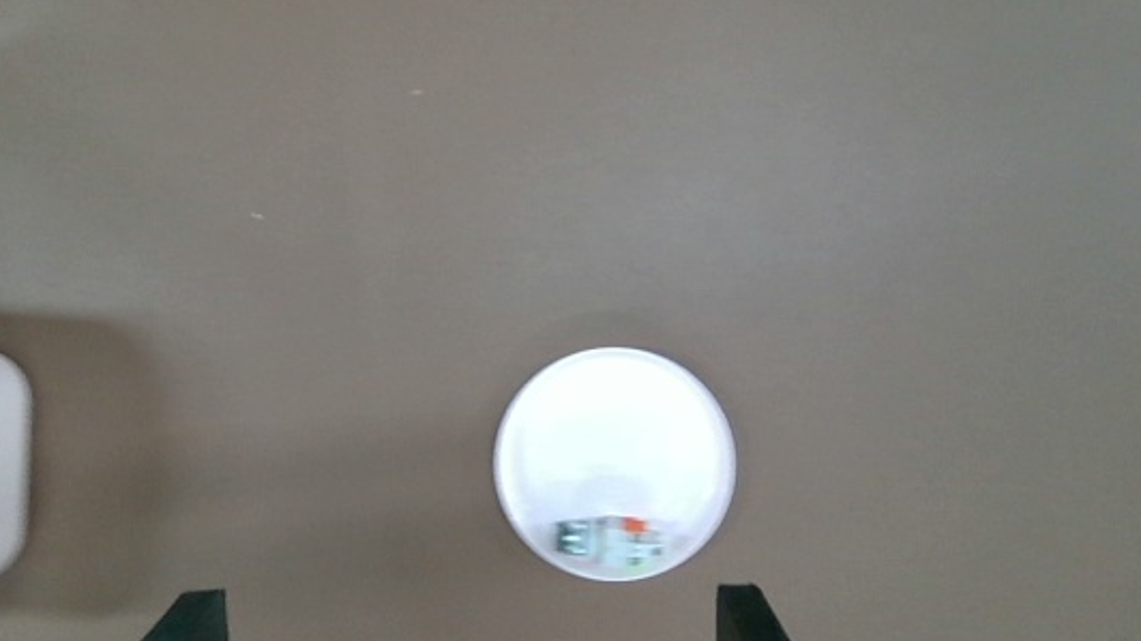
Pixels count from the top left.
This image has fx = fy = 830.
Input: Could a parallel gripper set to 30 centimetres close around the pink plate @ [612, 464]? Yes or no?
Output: yes
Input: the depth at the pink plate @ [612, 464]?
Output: 26.3 inches
